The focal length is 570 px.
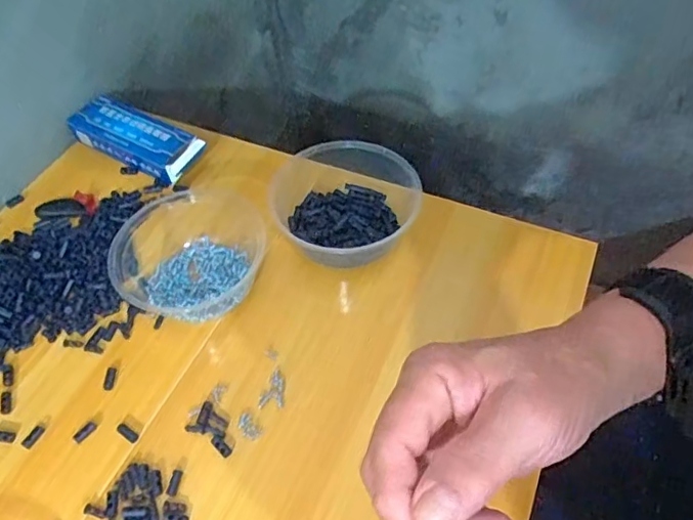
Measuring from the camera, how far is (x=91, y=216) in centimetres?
59.0

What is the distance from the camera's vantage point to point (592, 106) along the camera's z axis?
0.85m

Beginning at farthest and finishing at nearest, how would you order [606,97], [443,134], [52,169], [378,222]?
[443,134] → [606,97] → [52,169] → [378,222]

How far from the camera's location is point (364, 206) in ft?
1.85

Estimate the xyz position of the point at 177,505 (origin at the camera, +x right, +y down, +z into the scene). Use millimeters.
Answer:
(-125, 181, 422)

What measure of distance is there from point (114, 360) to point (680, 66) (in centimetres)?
74.4

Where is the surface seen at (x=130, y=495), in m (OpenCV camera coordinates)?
(-0.160, 0.175, 0.425)

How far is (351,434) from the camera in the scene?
0.45 m

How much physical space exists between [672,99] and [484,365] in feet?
2.37

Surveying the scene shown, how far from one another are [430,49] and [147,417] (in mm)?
671

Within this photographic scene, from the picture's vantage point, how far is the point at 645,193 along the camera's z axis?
3.121ft

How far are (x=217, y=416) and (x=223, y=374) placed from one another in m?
0.04

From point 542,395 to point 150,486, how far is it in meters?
0.32

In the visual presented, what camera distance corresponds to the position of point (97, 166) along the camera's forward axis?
0.64 metres

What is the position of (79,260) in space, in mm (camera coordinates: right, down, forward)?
(-255, 0, 547)

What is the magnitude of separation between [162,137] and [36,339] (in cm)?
24.4

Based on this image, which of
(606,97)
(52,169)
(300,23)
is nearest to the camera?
(52,169)

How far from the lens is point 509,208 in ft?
3.55

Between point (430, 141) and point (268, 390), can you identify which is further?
point (430, 141)

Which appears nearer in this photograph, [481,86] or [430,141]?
[481,86]

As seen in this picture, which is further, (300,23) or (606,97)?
(300,23)

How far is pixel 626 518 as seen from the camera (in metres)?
0.41

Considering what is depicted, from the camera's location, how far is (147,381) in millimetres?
481
